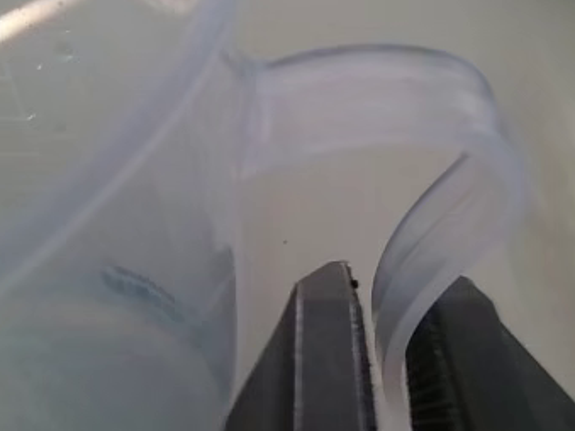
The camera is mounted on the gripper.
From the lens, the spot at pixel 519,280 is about 17.0 cm away.
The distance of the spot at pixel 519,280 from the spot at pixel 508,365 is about 10.7 cm.
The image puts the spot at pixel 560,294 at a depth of 16.9 cm.
